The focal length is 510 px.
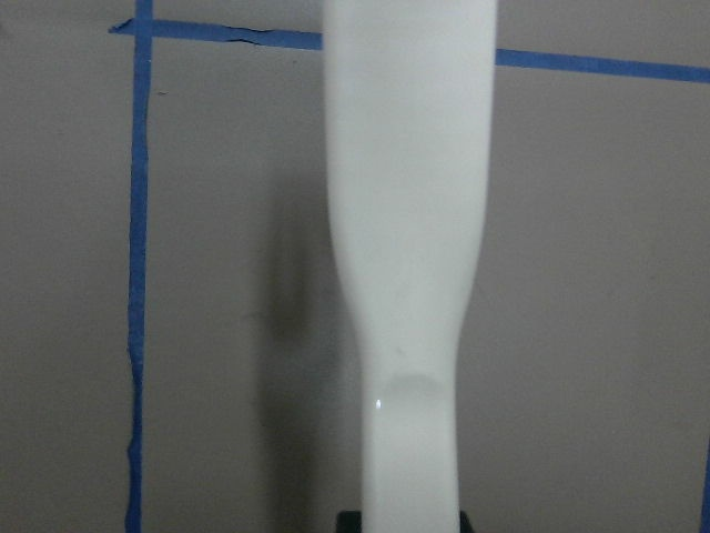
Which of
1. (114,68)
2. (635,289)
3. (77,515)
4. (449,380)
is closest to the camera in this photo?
(449,380)

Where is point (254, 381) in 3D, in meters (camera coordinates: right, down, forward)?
(-0.065, 0.075, 0.328)

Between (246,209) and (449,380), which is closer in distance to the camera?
(449,380)

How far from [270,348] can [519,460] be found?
0.621 ft

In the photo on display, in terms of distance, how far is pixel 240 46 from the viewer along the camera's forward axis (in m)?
0.309

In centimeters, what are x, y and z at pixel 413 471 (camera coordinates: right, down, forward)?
(1.5, 5.4, 13.5)

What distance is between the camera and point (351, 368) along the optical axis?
1.100 feet

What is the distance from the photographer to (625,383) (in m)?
0.360

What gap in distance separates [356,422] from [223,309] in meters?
0.114

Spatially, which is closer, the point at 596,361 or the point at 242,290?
the point at 242,290

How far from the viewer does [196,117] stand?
1.017ft

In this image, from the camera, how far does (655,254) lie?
354 mm

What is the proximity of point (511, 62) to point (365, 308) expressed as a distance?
0.844ft

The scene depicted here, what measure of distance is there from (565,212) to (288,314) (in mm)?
195

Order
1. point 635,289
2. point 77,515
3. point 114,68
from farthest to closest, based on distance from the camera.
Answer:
point 635,289 → point 77,515 → point 114,68

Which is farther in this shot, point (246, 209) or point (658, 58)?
point (658, 58)

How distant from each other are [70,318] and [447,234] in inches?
10.56

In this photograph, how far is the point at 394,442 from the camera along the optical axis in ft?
0.447

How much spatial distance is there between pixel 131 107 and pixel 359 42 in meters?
0.221

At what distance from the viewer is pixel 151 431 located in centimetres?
32.3

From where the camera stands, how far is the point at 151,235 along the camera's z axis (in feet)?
1.027

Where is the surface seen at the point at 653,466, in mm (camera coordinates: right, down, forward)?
(215, 146, 369)

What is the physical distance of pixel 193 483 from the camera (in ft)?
1.080
